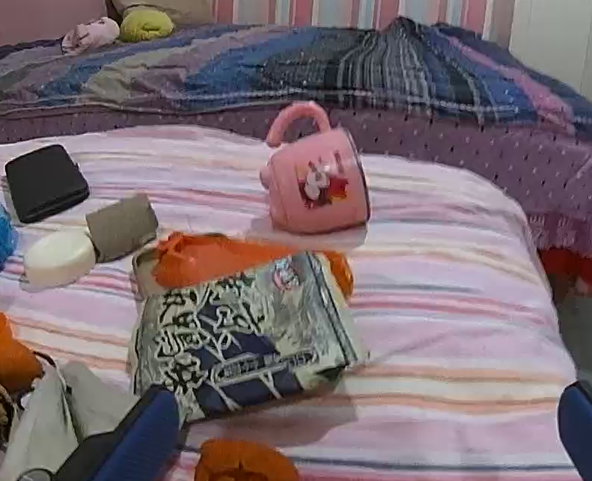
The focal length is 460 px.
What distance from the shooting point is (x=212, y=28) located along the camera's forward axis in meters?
2.256

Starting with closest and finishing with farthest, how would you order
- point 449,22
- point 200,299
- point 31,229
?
point 200,299
point 31,229
point 449,22

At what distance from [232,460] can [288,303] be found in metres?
0.098

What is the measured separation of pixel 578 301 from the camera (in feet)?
3.571

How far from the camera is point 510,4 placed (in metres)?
1.987

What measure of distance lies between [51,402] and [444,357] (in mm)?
203

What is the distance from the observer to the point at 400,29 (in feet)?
7.594

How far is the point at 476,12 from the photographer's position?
94.09 inches

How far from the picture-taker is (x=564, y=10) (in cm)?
174.5

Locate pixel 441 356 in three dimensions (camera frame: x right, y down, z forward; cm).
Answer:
(7.8, 6.3, 23.5)

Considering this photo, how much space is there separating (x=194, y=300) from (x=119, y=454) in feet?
0.540

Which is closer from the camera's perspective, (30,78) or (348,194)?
(348,194)

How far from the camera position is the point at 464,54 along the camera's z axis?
1.421 meters

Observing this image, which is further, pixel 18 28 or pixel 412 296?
pixel 18 28

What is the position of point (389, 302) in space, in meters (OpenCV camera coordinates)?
(0.057, 0.038, 0.276)

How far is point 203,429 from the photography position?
0.203 meters

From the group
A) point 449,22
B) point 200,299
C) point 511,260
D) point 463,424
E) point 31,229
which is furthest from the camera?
point 449,22

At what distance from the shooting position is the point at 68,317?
0.274 meters

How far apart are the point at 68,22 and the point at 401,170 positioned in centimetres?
222.4

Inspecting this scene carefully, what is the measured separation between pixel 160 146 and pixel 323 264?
31.6 centimetres

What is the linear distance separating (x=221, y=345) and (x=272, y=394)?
0.138ft

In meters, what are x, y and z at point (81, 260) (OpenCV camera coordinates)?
(-0.160, 0.014, 0.316)

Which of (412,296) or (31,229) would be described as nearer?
(412,296)
